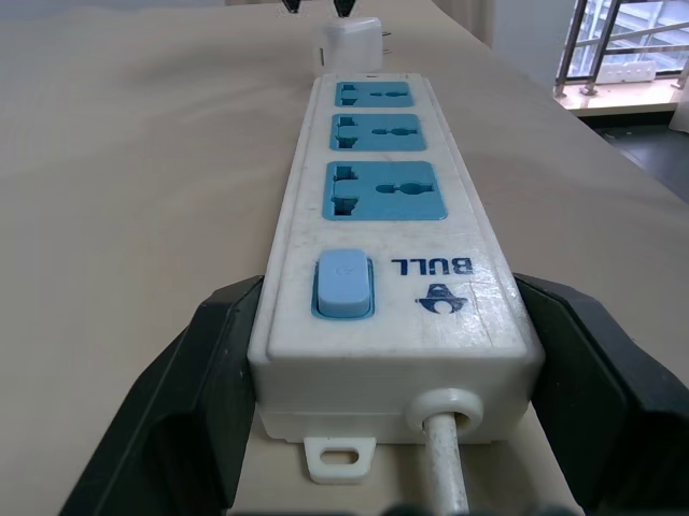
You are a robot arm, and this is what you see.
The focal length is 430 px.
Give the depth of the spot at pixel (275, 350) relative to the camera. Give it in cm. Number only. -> 7.7
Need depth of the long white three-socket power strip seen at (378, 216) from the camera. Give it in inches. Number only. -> 4.4
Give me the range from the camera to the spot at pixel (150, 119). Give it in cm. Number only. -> 24.4
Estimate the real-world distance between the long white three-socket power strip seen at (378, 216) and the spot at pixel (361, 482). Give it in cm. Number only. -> 6.3
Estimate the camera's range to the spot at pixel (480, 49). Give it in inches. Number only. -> 13.3
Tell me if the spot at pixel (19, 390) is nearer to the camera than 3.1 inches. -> No
